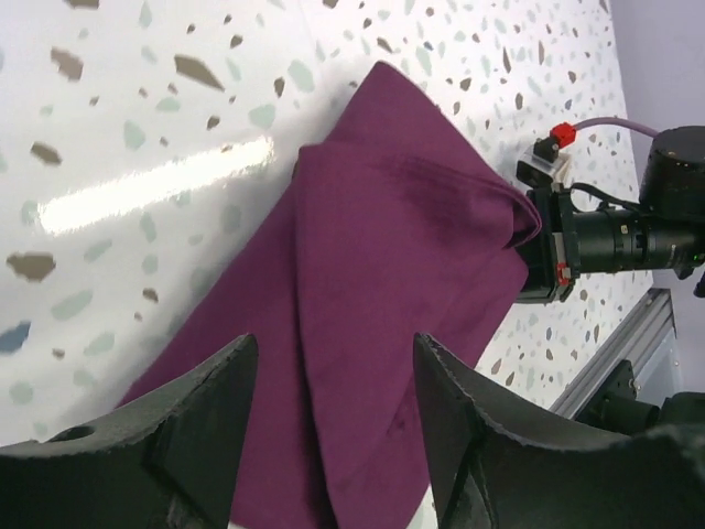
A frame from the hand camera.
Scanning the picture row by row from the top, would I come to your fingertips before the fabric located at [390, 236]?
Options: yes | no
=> no
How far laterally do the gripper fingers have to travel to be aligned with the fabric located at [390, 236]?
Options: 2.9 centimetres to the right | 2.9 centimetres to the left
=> 2.9 centimetres to the right
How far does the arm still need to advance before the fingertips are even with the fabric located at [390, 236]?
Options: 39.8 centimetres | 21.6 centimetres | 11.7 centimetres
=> 11.7 centimetres
